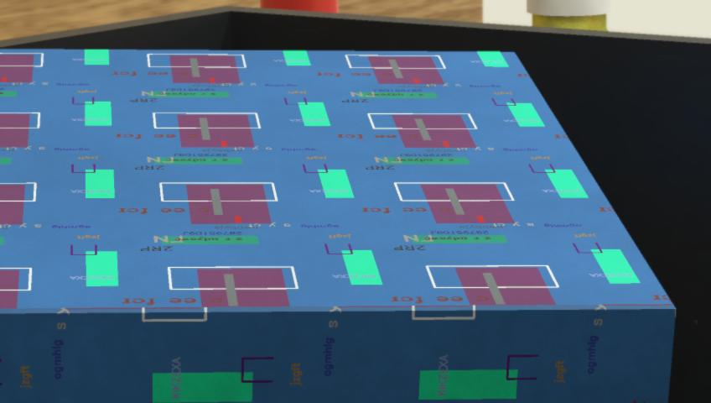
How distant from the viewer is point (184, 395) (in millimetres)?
501

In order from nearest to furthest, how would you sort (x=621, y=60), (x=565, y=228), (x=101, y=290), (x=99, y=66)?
(x=101, y=290)
(x=565, y=228)
(x=99, y=66)
(x=621, y=60)

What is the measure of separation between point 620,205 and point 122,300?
0.274 m

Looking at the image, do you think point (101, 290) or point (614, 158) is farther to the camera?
point (614, 158)

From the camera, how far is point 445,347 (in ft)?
1.654

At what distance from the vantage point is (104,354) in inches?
19.54

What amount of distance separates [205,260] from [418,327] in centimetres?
5.2

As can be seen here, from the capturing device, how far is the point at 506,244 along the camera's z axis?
1.767 ft

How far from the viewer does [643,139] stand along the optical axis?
72.9cm

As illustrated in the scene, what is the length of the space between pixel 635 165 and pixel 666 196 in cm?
1.4

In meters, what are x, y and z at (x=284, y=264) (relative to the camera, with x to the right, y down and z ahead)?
(-0.016, 0.014, 0.521)

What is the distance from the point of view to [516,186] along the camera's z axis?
57.7cm

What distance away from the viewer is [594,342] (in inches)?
19.99

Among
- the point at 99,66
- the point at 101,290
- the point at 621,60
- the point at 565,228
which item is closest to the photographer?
the point at 101,290

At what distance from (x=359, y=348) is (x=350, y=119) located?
0.133m

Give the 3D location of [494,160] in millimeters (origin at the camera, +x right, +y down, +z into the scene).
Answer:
(35, -10, 596)

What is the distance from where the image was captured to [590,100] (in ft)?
2.422

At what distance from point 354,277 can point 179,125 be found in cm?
11.4

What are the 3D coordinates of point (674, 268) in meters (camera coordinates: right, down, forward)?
(0.098, 0.020, 0.730)

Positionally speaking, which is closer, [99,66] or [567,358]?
[567,358]

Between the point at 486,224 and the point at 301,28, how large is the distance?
10.34 inches

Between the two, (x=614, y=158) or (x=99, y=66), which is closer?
(x=99, y=66)

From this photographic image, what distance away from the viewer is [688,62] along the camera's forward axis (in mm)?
716
